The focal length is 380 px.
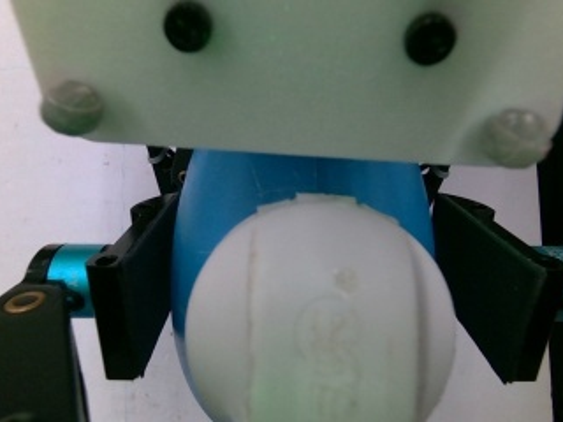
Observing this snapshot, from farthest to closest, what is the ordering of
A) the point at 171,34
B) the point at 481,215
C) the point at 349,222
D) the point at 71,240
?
the point at 71,240
the point at 481,215
the point at 349,222
the point at 171,34

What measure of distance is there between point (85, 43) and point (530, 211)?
0.998 ft

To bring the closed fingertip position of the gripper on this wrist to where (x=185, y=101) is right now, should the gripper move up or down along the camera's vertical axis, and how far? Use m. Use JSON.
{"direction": "up", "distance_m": 0.021}

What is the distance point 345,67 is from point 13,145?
1.021 ft

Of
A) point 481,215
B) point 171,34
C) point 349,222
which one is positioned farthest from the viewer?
point 481,215

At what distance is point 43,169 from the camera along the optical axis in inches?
10.82

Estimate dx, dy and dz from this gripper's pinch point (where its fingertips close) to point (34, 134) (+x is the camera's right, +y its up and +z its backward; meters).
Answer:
(-0.193, 0.064, -0.165)

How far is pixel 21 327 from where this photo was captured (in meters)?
0.060

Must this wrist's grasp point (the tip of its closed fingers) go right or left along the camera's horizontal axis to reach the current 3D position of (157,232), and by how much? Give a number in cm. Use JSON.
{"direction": "left", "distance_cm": 3.7}

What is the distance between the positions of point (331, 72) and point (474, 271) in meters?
0.068

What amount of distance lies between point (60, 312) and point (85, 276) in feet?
0.051

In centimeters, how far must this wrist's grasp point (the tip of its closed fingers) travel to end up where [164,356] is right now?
19.8

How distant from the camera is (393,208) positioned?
0.083 m

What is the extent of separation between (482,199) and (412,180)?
218mm

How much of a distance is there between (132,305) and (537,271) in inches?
3.16

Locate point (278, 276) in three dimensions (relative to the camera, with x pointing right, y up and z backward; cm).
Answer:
(0.0, -1.0, -6.0)

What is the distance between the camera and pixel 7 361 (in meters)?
0.053

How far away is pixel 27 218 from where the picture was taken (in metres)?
0.270

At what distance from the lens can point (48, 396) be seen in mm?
48

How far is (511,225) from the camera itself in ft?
0.894

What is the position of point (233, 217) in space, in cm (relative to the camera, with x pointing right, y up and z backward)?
(-1.0, -0.1, -8.1)

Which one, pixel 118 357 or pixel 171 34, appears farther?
pixel 118 357

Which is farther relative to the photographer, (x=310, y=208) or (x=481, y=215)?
(x=481, y=215)

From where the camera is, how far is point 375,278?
0.200 ft

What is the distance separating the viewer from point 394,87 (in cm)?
4.9

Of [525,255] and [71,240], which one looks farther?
[71,240]

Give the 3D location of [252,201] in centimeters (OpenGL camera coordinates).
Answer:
(-0.6, 0.2, -8.1)
